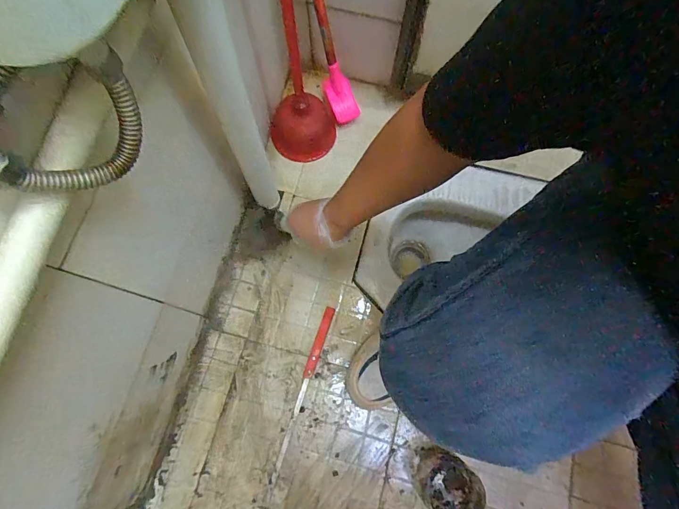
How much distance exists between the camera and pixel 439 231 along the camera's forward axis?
32.60 inches

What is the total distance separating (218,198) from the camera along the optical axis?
25.08 inches

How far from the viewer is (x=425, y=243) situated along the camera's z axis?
839 millimetres

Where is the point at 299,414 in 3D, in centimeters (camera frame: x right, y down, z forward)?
(-6.9, 27.3, 64.8)

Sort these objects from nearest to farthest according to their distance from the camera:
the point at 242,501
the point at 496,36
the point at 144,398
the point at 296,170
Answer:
the point at 496,36 < the point at 144,398 < the point at 242,501 < the point at 296,170

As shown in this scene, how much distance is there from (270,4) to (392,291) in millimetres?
504

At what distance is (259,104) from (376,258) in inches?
13.93

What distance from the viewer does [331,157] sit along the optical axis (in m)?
0.77

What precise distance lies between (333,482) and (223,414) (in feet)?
0.71

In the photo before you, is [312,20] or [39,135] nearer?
[39,135]

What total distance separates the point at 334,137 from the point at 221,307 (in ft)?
1.31

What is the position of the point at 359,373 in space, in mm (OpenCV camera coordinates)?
(33, 198, 631)

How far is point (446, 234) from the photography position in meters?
0.82

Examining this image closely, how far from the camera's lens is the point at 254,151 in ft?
2.35

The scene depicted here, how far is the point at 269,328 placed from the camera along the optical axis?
2.269ft

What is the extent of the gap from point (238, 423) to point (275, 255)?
0.989 feet

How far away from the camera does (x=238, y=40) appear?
0.57m

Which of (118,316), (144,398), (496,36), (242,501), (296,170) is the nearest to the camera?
(496,36)

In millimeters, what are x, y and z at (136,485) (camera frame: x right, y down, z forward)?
(-308, 349, 572)

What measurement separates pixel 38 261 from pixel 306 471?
517 mm

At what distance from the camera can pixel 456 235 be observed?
0.81 m

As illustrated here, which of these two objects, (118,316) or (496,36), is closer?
(496,36)

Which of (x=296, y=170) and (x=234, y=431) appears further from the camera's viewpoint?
(x=296, y=170)
